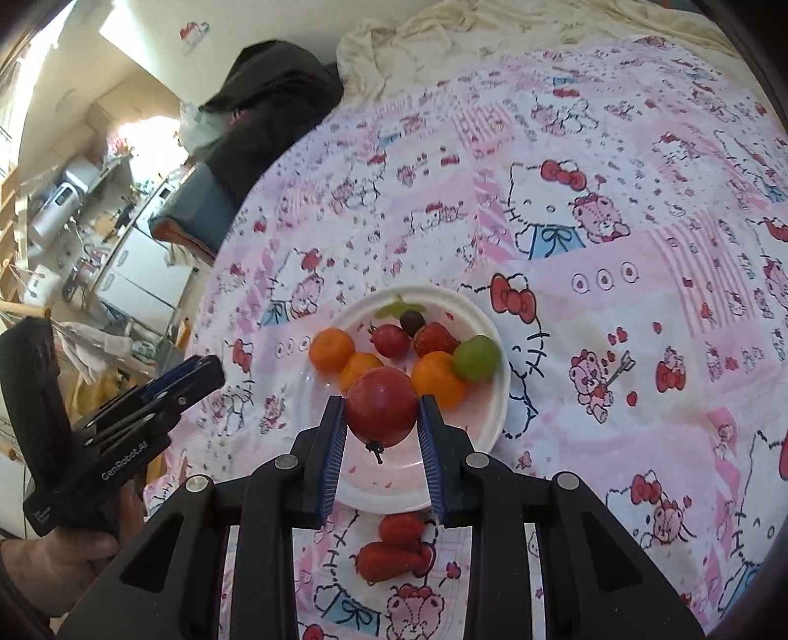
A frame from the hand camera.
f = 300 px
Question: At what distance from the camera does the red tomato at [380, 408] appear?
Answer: Its depth is about 10.7cm.

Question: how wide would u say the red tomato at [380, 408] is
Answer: I'd estimate 2.8cm.

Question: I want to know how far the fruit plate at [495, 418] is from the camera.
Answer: Maybe 19.0cm.

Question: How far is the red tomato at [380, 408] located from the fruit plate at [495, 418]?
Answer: About 11.8cm.

